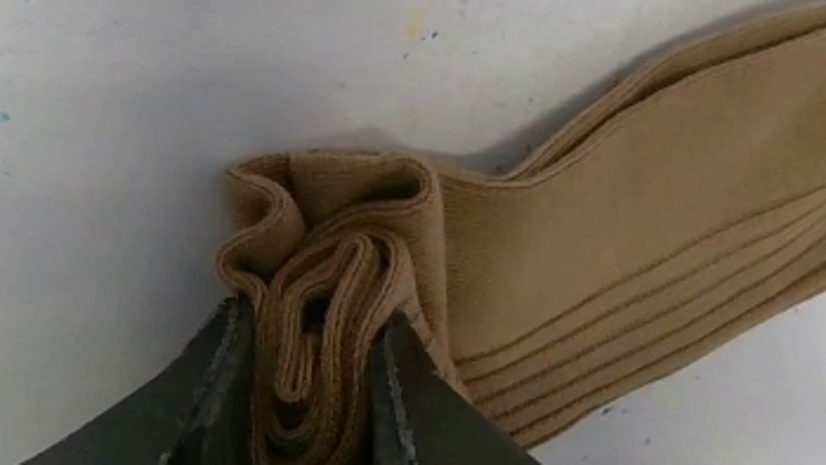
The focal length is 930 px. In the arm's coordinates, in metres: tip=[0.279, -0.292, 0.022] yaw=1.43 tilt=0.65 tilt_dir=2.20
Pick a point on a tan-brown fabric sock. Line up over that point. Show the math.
Tan-brown fabric sock: at (770, 156)
Where the gripper would land: (318, 325)
Gap right in the image ≈ 0.107 m
Gap up in the image ≈ 0.009 m
Image right, in the arm's axes = (cos(yaw), sin(yaw)) = (cos(1.43), sin(1.43)) = (0.140, 0.990)
Image up, in the arm's axes = (-sin(yaw), cos(yaw)) = (-0.990, 0.140)
Move = gap right × image right + gap up × image up = 0.107 × (0.140, 0.990) + 0.009 × (-0.990, 0.140) = (0.006, 0.107) m
New position = tip + move = (0.279, -0.292) + (0.006, 0.107) = (0.285, -0.185) m
Distance to move = √(0.006² + 0.107²) = 0.107 m
Lined up to begin with (within 0.02 m)? 0.107 ≥ 0.02, so no
